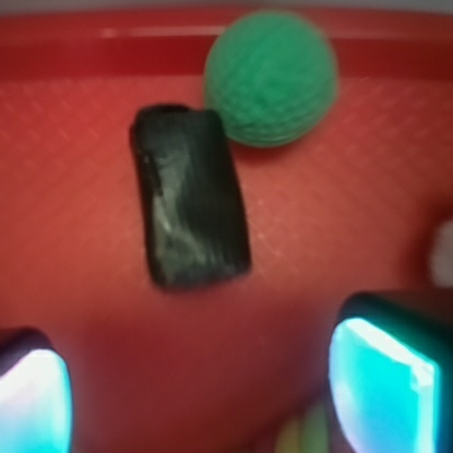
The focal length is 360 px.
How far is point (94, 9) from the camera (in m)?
0.12
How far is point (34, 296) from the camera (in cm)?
12.2
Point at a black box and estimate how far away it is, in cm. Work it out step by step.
Position in the image: (189, 199)
Edges: (141, 201), (239, 187)
Size in pixels = √((239 - 141)² + (201 - 187)²) = 99 px
Actual size ≈ 2.2 cm
Distance = focal length × actual size / size in pixels = 360 × 2.2 / 99 = 8.0 cm
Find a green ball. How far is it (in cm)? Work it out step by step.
Position in the image: (273, 78)
Edges: (270, 11), (270, 146)
Size in pixels = 146 - 11 = 135 px
Actual size ≈ 3.7 cm
Distance = focal length × actual size / size in pixels = 360 × 3.7 / 135 = 9.9 cm
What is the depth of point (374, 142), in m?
0.12
